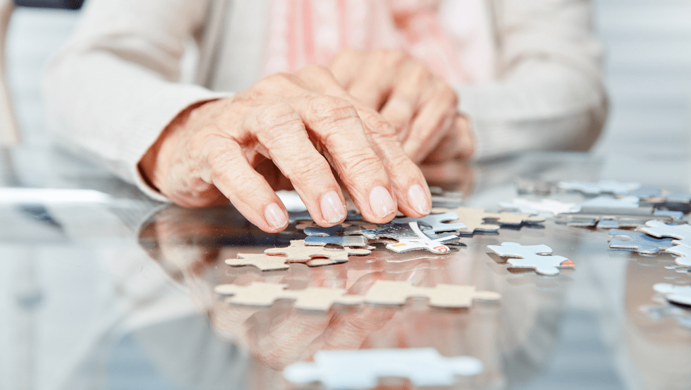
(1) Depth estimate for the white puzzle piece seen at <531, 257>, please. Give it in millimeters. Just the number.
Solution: 355
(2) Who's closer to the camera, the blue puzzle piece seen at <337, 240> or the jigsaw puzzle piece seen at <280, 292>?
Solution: jigsaw puzzle piece
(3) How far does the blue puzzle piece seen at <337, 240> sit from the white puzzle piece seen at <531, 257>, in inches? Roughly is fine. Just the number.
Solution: 3
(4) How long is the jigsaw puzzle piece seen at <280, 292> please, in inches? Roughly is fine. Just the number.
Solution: 2
